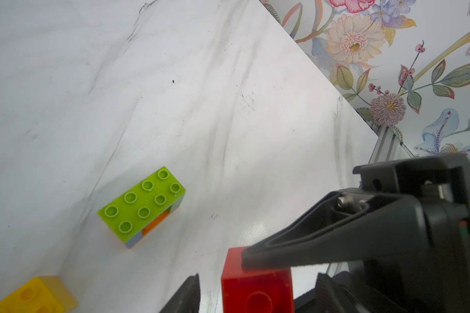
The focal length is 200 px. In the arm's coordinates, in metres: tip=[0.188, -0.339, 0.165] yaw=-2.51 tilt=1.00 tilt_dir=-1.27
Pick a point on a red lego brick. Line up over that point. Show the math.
Red lego brick: at (258, 311)
Going straight down, the gripper lands at: (259, 286)
Gap right in the picture ≈ -0.004 m
Gap up in the picture ≈ -0.008 m
Picture right, in the arm's axes = (cos(yaw), sin(yaw)) = (cos(-2.51), sin(-2.51)) = (-0.807, -0.590)
Picture up, in the arm's axes = (-sin(yaw), cos(yaw)) = (0.590, -0.807)
Move = gap right * picture right + gap up * picture up = -0.004 * (-0.807, -0.590) + (-0.008) * (0.590, -0.807) = (-0.001, 0.009) m
Target = tip + move = (0.188, -0.339) + (-0.001, 0.009) = (0.187, -0.330) m
Distance to move = sqrt((-0.001)^2 + 0.009^2) = 0.009 m
Lined up before moving (within 0.02 m)? 0.009 < 0.02, so yes
